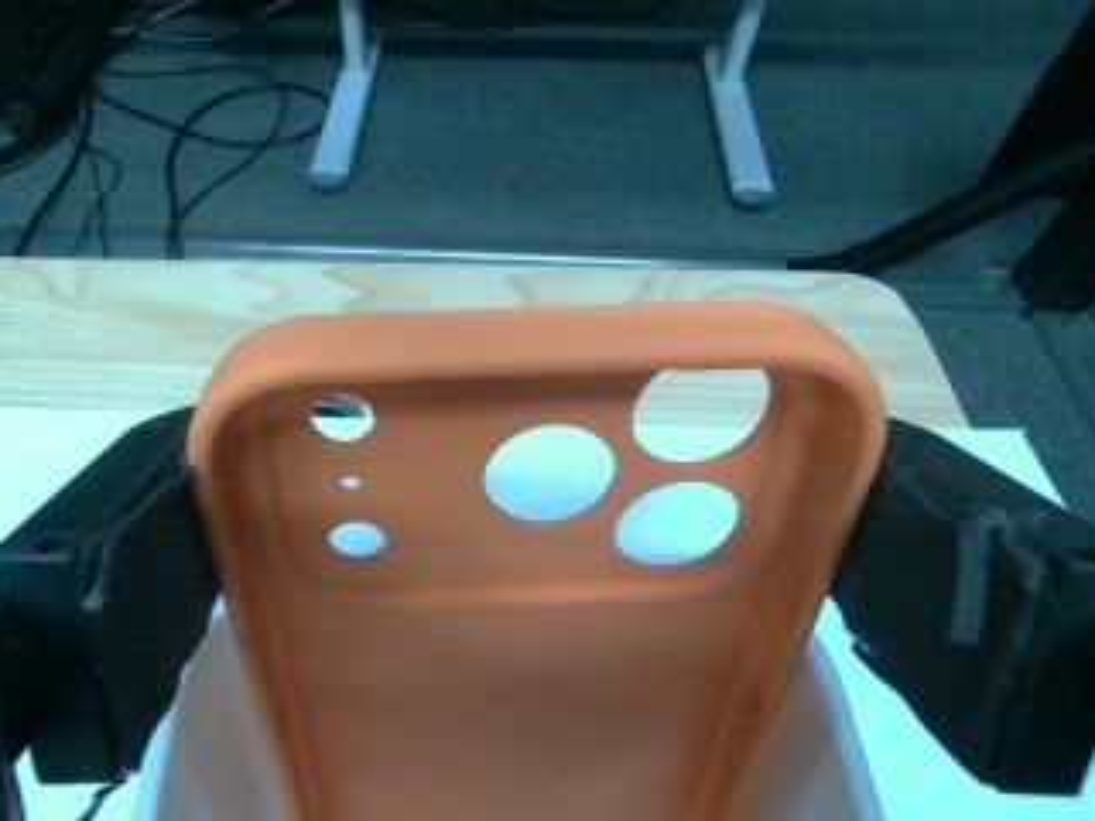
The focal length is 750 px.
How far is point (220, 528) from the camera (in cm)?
8.5
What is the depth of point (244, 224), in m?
1.304
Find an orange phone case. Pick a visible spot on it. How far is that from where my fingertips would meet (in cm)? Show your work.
Where the fingertips would meet: pixel (502, 452), depth ≈ 11.2 cm
Orange phone case: pixel (508, 675), depth ≈ 10.5 cm
Ahead = object depth - fingertip depth = 10.5 - 11.2 = -0.7 cm
Right of the fingertips ≈ 0.0 cm
Down from the fingertips ≈ 3.1 cm
Distance = sqrt(ahead^2 + right^2 + down^2) = sqrt((-0.7)^2 + 0.0^2 + 3.1^2) = 3.2 cm
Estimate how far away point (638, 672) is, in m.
0.105
